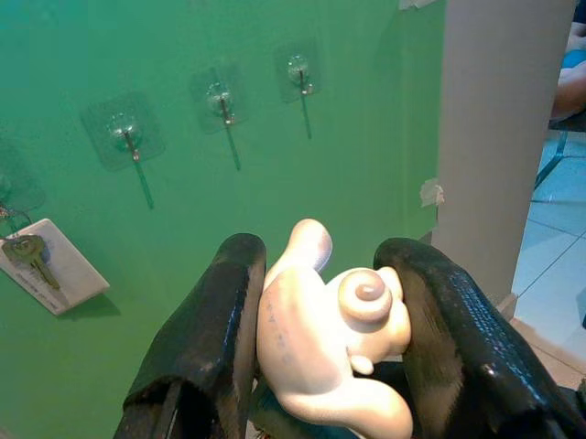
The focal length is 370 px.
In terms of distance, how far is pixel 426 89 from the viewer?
0.501 m

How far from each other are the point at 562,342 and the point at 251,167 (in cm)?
101.4

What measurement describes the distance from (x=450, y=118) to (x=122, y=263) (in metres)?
0.492

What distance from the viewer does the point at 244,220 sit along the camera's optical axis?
1.296 feet

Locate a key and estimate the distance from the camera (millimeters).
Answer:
[25, 249], 275 millimeters

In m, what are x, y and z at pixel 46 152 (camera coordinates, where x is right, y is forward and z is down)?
(-0.182, 0.272, -0.048)

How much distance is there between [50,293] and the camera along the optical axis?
29.8 centimetres

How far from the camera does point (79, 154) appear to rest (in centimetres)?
28.4

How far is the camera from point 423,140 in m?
0.535

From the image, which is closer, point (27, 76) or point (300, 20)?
point (27, 76)

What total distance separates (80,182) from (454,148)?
0.534 m

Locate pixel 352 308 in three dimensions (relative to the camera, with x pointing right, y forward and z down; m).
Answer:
(0.012, 0.075, 0.018)

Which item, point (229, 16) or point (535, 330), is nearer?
point (229, 16)

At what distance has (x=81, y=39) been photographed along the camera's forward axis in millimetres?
263

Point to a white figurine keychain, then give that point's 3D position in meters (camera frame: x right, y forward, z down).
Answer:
(330,337), at (0.007, 0.074, 0.024)

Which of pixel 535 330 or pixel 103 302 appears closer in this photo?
pixel 103 302

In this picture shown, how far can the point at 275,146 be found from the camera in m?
0.387

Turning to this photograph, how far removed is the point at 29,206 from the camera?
276 millimetres

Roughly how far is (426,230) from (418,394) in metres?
0.585
